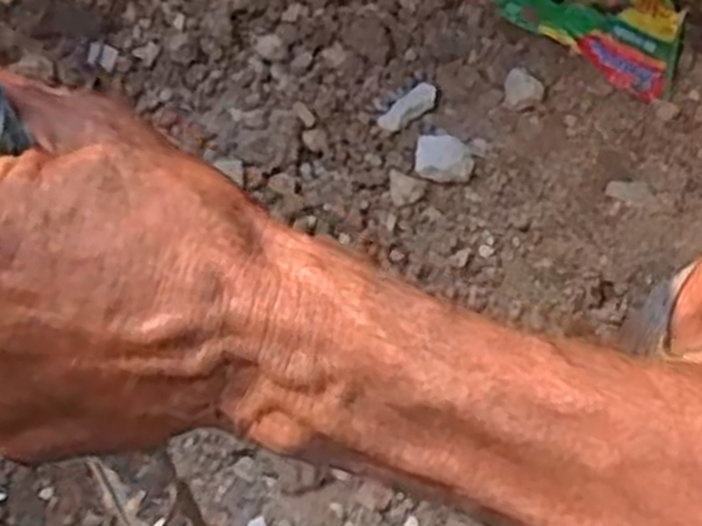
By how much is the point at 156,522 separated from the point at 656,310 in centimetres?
34.3

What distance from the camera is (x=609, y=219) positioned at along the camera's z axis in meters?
0.65

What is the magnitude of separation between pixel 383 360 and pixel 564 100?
0.47m

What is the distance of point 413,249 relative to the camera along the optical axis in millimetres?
667

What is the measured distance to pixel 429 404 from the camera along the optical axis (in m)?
0.25

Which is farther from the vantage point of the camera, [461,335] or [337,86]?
[337,86]

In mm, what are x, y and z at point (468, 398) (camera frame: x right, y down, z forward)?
(30, 34, 250)

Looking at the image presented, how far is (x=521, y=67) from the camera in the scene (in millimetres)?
696

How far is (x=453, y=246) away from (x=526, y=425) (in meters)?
0.42

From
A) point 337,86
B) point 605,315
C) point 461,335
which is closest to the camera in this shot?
point 461,335

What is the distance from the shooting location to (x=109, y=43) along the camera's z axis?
2.307 feet

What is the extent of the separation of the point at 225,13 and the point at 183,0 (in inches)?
1.18

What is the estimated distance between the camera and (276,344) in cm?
26.2

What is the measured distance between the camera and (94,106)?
0.28 m

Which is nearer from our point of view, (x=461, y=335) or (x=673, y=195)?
(x=461, y=335)

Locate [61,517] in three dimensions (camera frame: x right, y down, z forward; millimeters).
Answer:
(-163, 144, 591)

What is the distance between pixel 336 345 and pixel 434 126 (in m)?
0.45

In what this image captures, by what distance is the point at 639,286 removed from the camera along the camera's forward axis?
0.63 m

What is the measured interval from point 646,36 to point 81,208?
53.2cm

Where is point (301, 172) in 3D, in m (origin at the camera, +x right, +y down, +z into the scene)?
(-0.034, -0.062, 0.683)

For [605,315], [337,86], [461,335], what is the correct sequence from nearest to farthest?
[461,335], [605,315], [337,86]

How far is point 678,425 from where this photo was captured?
0.808 ft

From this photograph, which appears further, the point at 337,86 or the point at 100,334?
the point at 337,86
